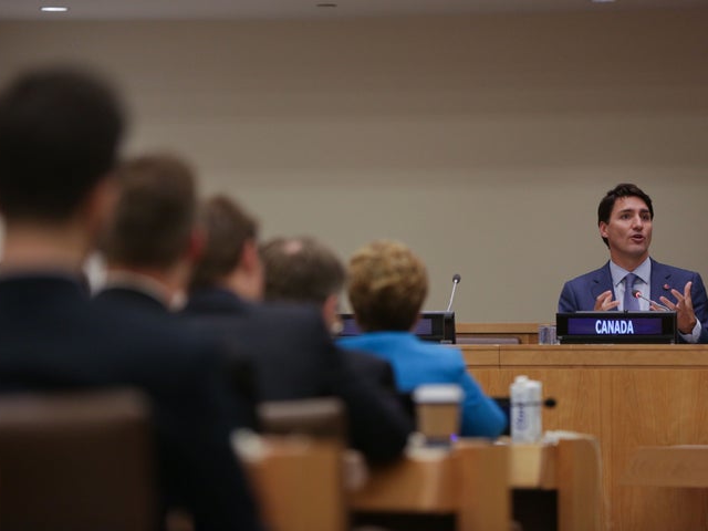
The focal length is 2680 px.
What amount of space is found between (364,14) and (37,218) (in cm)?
1554

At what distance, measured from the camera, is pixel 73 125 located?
9.76ft

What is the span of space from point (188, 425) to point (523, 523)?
511 cm

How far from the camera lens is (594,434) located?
10714mm

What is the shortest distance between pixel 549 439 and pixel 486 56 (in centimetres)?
1117

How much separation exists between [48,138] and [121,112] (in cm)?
12

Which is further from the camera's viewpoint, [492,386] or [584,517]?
[492,386]

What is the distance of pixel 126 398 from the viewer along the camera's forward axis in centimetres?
255

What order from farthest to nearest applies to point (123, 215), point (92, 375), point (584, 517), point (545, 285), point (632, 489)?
point (545, 285), point (632, 489), point (584, 517), point (123, 215), point (92, 375)

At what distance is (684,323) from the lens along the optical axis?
12286 mm

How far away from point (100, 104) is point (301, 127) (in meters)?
15.9

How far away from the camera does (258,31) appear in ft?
61.8

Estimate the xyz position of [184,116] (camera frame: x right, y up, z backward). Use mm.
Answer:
(-1200, 1051, -18965)

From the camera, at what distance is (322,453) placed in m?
3.53

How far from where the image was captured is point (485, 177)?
18.6m

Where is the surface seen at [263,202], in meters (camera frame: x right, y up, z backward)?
(-0.63, 0.44, -18.86)

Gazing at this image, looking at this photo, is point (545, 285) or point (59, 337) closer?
point (59, 337)

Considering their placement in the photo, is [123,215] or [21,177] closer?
[21,177]

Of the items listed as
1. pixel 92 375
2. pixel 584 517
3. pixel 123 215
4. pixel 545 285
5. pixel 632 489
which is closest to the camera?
pixel 92 375

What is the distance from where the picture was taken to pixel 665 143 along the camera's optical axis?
1832 cm

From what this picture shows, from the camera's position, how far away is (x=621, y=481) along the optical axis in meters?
10.4

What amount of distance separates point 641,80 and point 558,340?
6.79 metres

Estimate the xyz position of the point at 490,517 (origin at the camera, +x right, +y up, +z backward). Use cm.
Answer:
(27, -50, -536)
